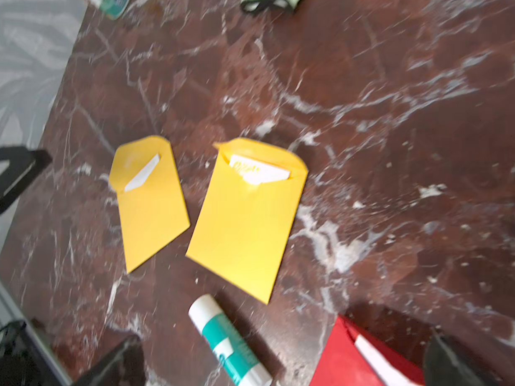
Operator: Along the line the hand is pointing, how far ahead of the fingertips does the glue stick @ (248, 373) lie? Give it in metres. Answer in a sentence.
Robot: In the pointing direction, the distance still to close between the jaws and the glue stick @ (248, 373) is 0.070 m.
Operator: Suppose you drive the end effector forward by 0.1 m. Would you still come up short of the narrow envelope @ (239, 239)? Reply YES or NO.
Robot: YES
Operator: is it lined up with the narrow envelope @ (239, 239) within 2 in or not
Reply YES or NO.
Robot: NO
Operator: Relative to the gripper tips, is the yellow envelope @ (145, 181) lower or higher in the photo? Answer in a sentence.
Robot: The yellow envelope @ (145, 181) is higher in the photo.
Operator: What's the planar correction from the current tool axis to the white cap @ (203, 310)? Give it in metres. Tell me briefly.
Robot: Shift 0.070 m left and 0.114 m down.
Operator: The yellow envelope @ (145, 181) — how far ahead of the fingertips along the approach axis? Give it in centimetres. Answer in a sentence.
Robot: The axial distance from the jaws to the yellow envelope @ (145, 181) is 25.8 cm.
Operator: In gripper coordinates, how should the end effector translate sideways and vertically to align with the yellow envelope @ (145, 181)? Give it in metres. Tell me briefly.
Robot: Move 0.175 m left and 0.067 m down.
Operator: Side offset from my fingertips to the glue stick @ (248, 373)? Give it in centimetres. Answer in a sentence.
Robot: I need to move sideways to line up with the glue stick @ (248, 373), and the move is 2.7 cm left.
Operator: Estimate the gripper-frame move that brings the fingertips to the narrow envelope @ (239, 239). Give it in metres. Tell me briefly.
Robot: Shift 0.042 m left, 0.073 m down and 0.155 m forward.
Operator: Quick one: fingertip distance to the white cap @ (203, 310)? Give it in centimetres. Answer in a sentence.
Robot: Distance from the claw tips to the white cap @ (203, 310) is estimated at 17.5 cm.
